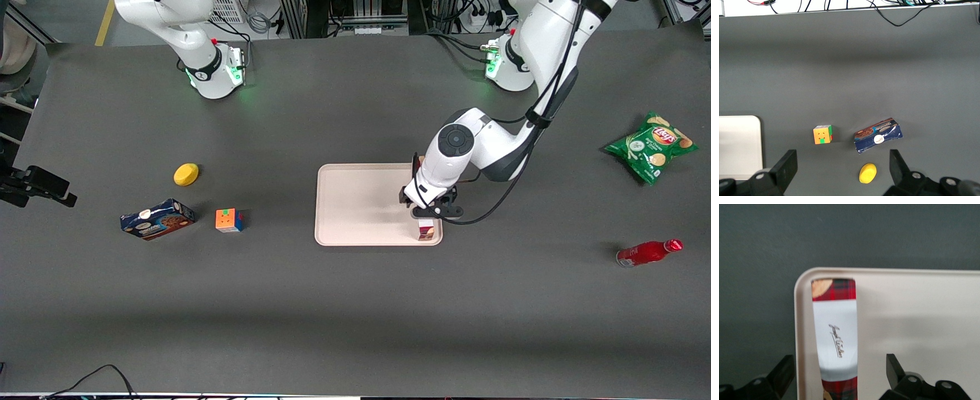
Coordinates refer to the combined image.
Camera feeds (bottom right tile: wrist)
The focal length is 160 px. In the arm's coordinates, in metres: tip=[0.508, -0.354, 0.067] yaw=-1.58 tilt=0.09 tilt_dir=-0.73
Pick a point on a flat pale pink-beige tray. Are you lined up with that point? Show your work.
Flat pale pink-beige tray: at (923, 318)
Spot straight below the gripper: (839, 354)
Error right in the picture: about 0.120 m
Error up in the picture: about 0.025 m
Picture right, in the arm's axes = (cos(yaw), sin(yaw)) = (cos(-1.58), sin(-1.58)) = (-0.009, -1.000)
Picture up, in the arm's axes = (-sin(yaw), cos(yaw)) = (1.000, -0.009)
Move = error right * picture right + error up * picture up = 0.120 * (-0.009, -1.000) + 0.025 * (1.000, -0.009) = (0.024, -0.120) m
Target = tip + move = (0.508, -0.354) + (0.024, -0.120) = (0.532, -0.474) m
Distance to move = sqrt(0.024^2 + (-0.120)^2) = 0.122 m
Lined up (within 0.02 m)? 0.122 >= 0.02, so no
